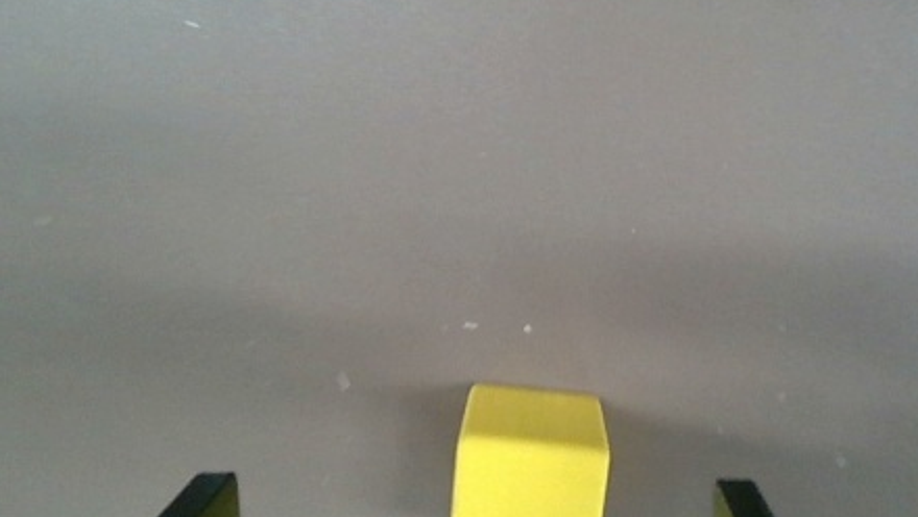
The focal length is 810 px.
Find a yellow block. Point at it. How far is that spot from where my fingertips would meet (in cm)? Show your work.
Where the fingertips would meet: at (484, 499), depth: about 16.4 cm
Yellow block: at (535, 453), depth: about 26.4 cm
Ahead = object depth - fingertip depth = 26.4 - 16.4 = 10.0 cm
Right of the fingertips: about 1.0 cm
Down from the fingertips: about 2.2 cm
Straight-line distance = sqrt(ahead^2 + right^2 + down^2) = sqrt(10.0^2 + 1.0^2 + 2.2^2) = 10.3 cm
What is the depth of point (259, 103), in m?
0.294
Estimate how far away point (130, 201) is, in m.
0.301
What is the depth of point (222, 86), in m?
0.293
